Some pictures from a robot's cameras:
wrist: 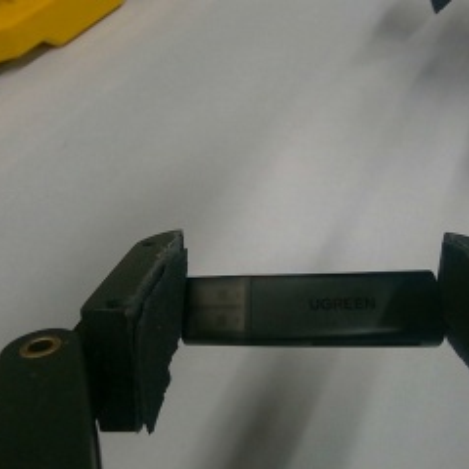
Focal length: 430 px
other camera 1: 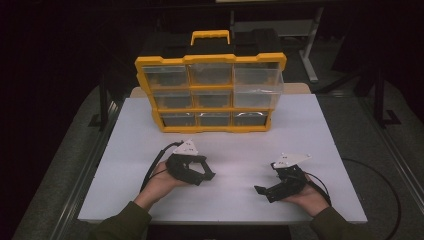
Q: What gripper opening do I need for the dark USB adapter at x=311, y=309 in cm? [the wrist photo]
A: Approximately 1.5 cm
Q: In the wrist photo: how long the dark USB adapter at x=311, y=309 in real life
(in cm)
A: Approximately 5.4 cm
